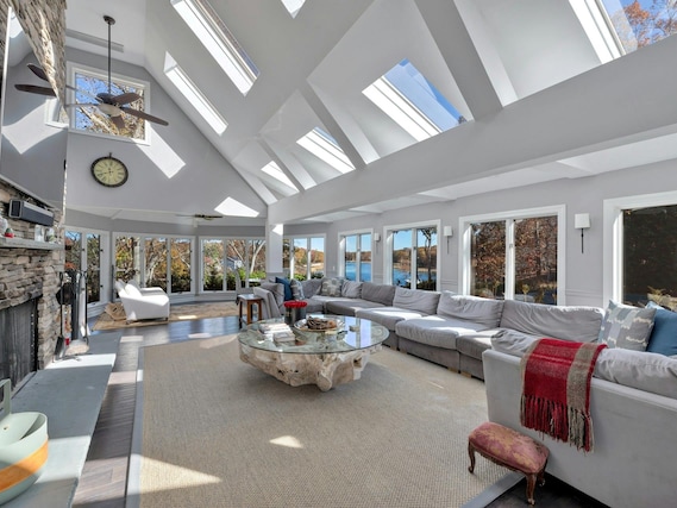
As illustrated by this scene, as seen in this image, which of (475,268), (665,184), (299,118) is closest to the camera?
(665,184)

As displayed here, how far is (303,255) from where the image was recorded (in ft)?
32.4

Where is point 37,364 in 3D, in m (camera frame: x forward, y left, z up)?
(3.03, 2.82, -1.04)

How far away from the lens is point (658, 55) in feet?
6.43

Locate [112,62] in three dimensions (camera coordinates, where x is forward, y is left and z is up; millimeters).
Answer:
(6589, 4593, 3890)

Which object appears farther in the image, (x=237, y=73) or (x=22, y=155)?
(x=237, y=73)

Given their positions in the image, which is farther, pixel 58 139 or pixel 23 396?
pixel 58 139

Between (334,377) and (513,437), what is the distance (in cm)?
165

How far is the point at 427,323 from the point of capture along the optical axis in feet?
14.7

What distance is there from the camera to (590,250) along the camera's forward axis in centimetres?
405

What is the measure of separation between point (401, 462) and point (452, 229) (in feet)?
14.4

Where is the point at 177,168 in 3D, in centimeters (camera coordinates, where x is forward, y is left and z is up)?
(713, 352, 187)

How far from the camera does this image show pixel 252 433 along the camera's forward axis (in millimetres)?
2520

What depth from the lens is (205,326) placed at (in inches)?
249

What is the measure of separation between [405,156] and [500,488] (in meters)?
3.22

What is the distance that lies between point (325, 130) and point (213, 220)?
228 inches

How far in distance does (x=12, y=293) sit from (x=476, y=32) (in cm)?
399

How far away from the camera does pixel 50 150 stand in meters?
2.99

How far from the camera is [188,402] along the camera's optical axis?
9.98 ft

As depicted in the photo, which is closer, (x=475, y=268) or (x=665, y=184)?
(x=665, y=184)

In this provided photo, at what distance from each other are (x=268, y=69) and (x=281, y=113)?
2.01 ft

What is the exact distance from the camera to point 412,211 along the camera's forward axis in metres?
6.65

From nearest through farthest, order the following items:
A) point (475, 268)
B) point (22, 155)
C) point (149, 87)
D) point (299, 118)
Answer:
1. point (22, 155)
2. point (299, 118)
3. point (475, 268)
4. point (149, 87)
